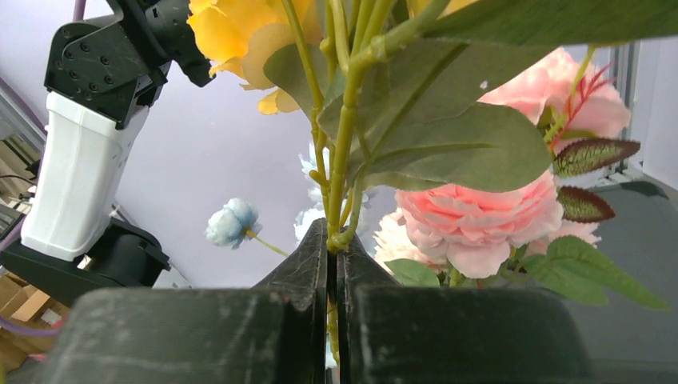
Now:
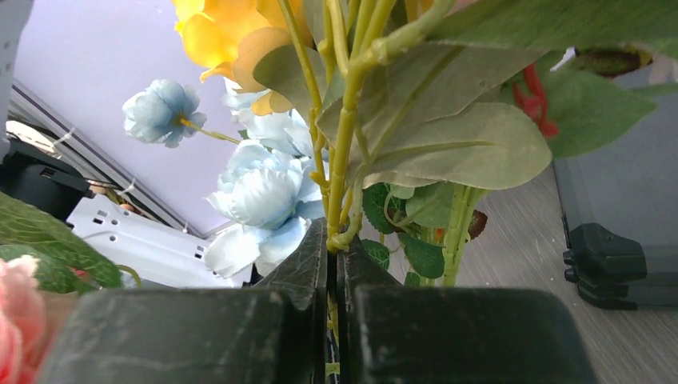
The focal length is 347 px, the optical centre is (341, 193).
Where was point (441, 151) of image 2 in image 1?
moved
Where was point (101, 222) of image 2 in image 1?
hidden
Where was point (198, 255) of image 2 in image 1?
hidden
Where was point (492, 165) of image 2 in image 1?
moved
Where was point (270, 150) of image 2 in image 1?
hidden
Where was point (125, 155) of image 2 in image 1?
[156, 231]
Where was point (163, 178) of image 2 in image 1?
[185, 252]
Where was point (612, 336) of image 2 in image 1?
out of view
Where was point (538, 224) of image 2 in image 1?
hidden
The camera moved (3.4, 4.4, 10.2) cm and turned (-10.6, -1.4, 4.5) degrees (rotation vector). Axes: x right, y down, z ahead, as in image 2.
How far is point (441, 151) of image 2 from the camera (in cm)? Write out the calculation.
Match in image 1: it moved, so can't triangulate
Estimated depth: about 10.3 cm
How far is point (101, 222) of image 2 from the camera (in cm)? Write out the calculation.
Match in image 1: hidden, so can't triangulate
Estimated depth: about 34.3 cm
